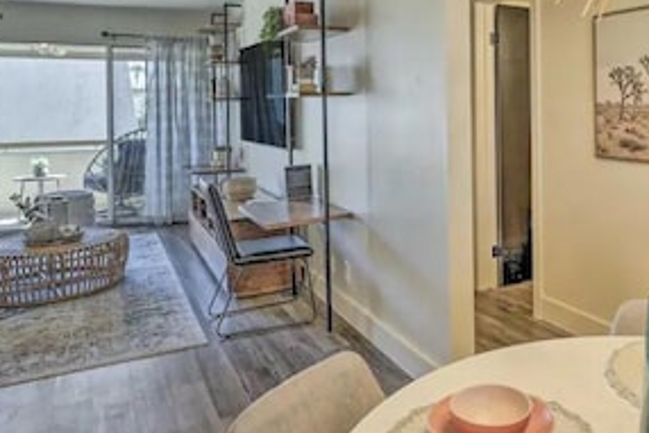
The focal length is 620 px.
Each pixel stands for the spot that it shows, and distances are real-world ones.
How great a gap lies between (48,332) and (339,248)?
1718mm

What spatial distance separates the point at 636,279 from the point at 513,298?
4.16ft

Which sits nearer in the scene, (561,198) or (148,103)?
(561,198)

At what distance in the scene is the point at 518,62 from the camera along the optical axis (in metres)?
4.13

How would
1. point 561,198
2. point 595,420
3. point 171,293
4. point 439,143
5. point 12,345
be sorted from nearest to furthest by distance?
1. point 595,420
2. point 439,143
3. point 561,198
4. point 12,345
5. point 171,293

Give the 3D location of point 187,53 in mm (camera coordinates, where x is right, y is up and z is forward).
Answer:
(-1472, 1847, 7155)

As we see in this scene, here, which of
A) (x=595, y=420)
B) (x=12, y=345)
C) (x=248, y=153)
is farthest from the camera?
(x=248, y=153)

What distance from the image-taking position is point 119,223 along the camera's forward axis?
7442 mm

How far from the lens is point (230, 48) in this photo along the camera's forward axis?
22.6 feet

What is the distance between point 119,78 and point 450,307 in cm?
551

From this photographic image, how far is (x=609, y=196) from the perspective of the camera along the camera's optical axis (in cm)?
304

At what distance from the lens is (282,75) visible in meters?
4.54

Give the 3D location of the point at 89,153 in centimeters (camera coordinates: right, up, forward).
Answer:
(-245, 76, 738)

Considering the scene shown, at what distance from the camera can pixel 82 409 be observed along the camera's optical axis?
3.20 m

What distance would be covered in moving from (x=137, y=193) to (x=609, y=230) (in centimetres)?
564

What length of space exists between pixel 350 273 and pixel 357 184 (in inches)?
22.5

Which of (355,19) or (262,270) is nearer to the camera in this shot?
(355,19)

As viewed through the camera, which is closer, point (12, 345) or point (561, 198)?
point (561, 198)

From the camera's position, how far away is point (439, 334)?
297 centimetres

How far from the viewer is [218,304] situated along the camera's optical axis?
15.0 ft

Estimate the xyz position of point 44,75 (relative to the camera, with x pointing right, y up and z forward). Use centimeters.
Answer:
(-282, 152, 705)

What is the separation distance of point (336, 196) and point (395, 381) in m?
1.35

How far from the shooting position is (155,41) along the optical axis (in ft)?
23.1
